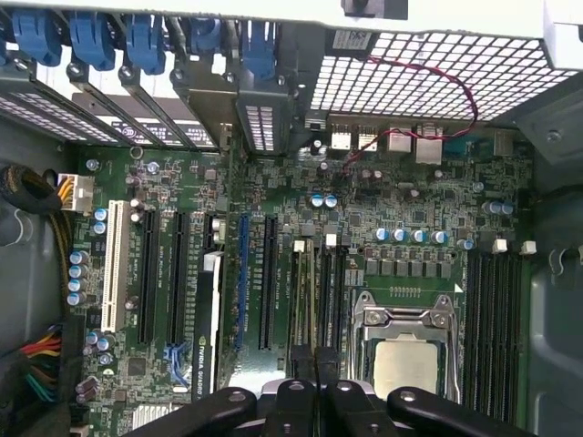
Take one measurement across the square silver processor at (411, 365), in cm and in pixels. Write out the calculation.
Real size: about 4.4 cm
Edges: (373, 367), (438, 364)
Apparent size = sqrt((438 - 373)^2 + (367 - 364)^2) = 65 px
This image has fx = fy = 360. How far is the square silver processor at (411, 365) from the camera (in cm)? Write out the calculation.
Depth = focal length * real size / apparent size = 360 * 4.4 / 65 = 24.4 cm
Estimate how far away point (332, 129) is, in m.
0.24
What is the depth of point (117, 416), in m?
0.24
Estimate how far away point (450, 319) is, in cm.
24.9
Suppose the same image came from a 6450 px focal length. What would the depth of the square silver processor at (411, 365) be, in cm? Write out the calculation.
Depth = focal length * real size / apparent size = 6450 * 4.4 / 65 = 436.6 cm
